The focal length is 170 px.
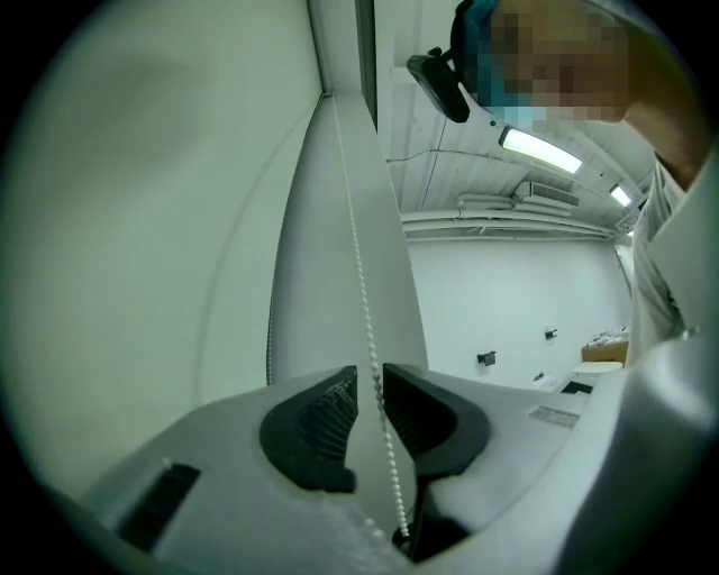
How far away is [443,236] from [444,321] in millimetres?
993

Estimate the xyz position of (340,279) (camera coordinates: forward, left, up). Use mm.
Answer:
(244, 31, 11)

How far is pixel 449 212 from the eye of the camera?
4.912 ft

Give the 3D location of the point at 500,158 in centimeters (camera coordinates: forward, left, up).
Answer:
(114.2, -135.4, 126.0)

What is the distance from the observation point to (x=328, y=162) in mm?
345

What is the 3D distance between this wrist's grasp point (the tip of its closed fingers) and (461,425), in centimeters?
7.4

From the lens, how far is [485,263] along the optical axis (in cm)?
179.2

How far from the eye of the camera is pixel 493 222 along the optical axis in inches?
63.23

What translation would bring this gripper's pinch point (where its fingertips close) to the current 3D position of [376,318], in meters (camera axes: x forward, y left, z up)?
(0.110, -0.011, 0.012)

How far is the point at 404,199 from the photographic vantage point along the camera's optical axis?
1.75m

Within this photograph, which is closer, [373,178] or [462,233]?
[373,178]

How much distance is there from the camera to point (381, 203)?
286 millimetres

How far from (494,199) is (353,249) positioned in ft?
7.42

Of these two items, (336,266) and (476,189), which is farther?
(476,189)

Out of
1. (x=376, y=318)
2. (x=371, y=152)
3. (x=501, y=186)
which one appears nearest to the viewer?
(x=376, y=318)

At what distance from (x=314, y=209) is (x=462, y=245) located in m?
2.10

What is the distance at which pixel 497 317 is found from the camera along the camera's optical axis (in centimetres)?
157.6

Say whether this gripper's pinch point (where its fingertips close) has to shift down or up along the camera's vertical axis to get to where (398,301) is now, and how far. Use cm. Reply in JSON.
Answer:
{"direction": "up", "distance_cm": 3.3}

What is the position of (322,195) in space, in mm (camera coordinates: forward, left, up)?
(305, 78, 179)

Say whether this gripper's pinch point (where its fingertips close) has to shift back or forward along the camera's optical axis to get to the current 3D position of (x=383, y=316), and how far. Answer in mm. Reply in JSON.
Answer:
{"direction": "forward", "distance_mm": 111}

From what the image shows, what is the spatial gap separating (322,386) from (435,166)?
1.89 meters

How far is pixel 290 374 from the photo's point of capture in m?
0.20

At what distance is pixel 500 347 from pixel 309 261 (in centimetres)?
208.8

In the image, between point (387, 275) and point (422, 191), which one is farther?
point (422, 191)

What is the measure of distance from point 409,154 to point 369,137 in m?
1.22

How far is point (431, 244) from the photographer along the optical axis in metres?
1.91

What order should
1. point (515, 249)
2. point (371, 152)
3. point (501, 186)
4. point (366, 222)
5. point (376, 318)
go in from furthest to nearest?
1. point (515, 249)
2. point (501, 186)
3. point (371, 152)
4. point (366, 222)
5. point (376, 318)
